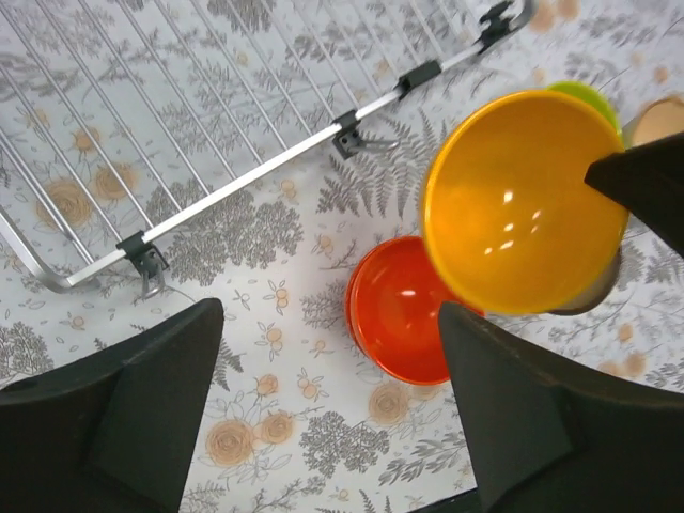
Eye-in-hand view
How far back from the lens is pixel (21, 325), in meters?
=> 0.319 m
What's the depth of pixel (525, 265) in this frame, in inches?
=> 9.3 in
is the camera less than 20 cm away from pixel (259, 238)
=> Nope
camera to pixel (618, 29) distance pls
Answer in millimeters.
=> 468 mm
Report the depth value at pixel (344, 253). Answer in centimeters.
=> 38.5 cm
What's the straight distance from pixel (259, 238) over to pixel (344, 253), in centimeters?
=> 7.8 cm
